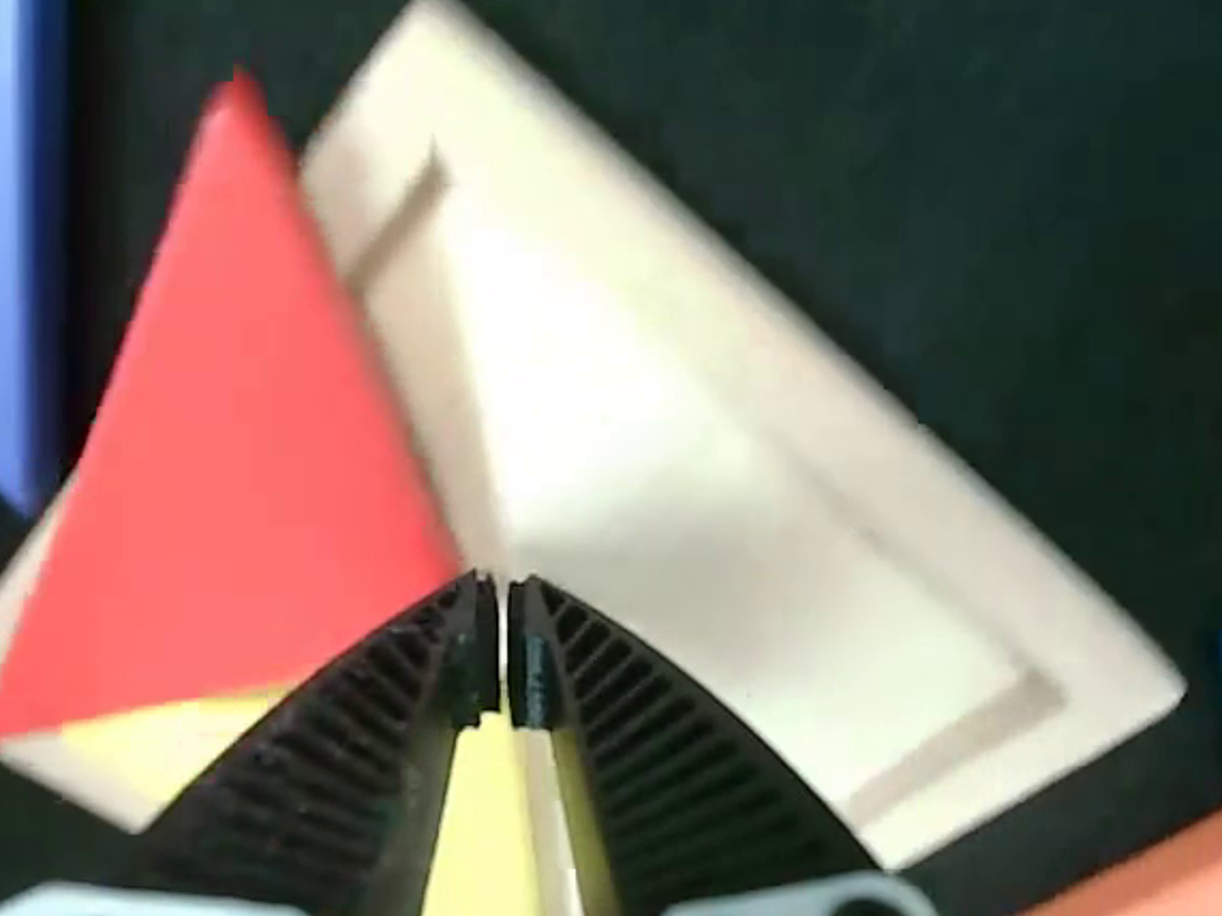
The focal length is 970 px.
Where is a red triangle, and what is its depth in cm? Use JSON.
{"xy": [249, 523], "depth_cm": 12.5}
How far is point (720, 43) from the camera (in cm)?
9.8
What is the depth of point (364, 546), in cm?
12.7
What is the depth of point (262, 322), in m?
0.111
